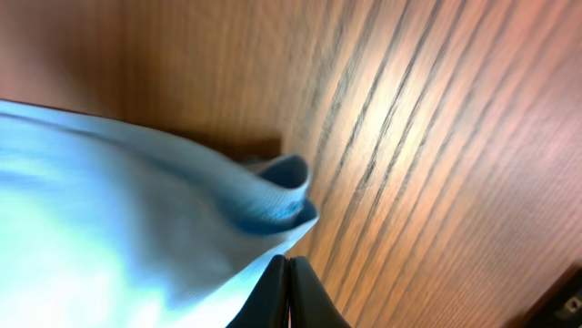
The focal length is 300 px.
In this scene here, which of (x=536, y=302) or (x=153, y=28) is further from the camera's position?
(x=536, y=302)

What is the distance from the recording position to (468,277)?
0.534 feet

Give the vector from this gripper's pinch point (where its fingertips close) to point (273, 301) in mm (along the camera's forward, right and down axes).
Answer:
(-32, -3, -5)

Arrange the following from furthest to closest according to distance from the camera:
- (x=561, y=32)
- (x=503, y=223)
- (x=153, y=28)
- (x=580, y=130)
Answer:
(x=503, y=223) → (x=580, y=130) → (x=561, y=32) → (x=153, y=28)

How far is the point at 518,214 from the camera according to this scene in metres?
0.142

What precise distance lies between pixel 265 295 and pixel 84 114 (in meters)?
0.068

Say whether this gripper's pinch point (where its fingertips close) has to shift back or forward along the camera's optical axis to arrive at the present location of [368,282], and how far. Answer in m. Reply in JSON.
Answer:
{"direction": "forward", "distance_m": 0.052}

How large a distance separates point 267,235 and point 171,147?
44 millimetres

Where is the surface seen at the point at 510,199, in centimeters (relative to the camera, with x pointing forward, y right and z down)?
(13.6, 10.3, 1.7)

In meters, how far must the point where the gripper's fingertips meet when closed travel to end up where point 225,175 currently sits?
0.037

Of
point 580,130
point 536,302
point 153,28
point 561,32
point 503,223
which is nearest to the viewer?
point 153,28

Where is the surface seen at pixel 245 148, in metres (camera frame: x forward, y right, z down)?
(0.096, -0.014, -0.005)

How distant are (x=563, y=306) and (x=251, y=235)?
0.750ft

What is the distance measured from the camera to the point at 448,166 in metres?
0.118

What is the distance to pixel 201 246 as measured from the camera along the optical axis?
0.332 ft

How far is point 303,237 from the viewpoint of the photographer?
0.122m

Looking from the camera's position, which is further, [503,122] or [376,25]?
[503,122]

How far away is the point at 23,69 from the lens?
74mm

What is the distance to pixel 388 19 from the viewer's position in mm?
85

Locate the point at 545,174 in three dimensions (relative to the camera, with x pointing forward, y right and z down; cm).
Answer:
(13.2, 11.6, 0.5)

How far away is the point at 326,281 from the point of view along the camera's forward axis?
13.9cm

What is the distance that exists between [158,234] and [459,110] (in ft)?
0.372

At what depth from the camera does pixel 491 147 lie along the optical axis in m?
0.117

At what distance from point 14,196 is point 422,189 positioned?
5.54 inches

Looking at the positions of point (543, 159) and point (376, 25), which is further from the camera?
point (543, 159)

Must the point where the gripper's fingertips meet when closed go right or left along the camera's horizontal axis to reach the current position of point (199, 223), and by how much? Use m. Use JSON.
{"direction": "left", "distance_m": 0.029}

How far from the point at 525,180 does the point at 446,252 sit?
1.91 inches
